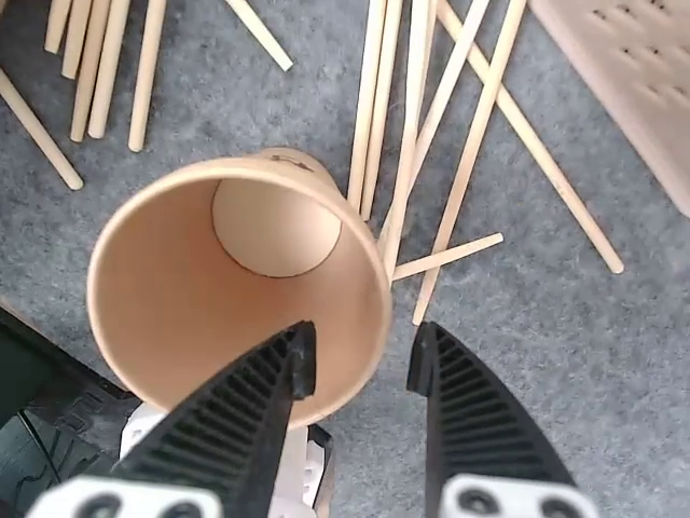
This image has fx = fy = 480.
nearest to cam (the surface at (x=618, y=110)|the surface at (x=512, y=270)): the surface at (x=618, y=110)
distance from camera to the surface at (x=138, y=416): 24 centimetres
the surface at (x=308, y=435) distance from lens: 25 centimetres
farther target (the surface at (x=578, y=438), the surface at (x=149, y=153)): the surface at (x=578, y=438)
sensor-to-surface at (x=425, y=313) distance: 23 centimetres
the surface at (x=618, y=110) / the surface at (x=512, y=270) distance: 8 centimetres
